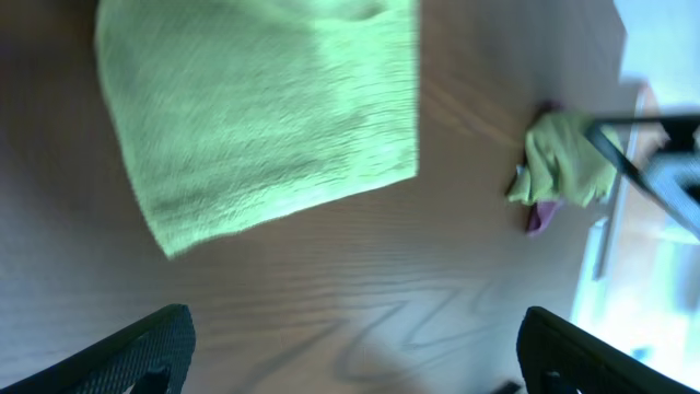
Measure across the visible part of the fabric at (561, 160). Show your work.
True span ~ 12.8 cm
Edge pixels: (561, 199), (563, 111)
Span in the image = sqrt((563 - 561)**2 + (199 - 111)**2) = 88 px
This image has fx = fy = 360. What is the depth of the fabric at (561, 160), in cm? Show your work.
Depth = focal length * true span / span in the image = 360 * 12.8 / 88 = 52.4 cm
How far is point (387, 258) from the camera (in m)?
0.329
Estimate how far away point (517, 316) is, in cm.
62.5
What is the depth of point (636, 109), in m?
1.094
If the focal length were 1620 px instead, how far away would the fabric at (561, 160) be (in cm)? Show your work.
Depth = focal length * true span / span in the image = 1620 * 12.8 / 88 = 235.6 cm
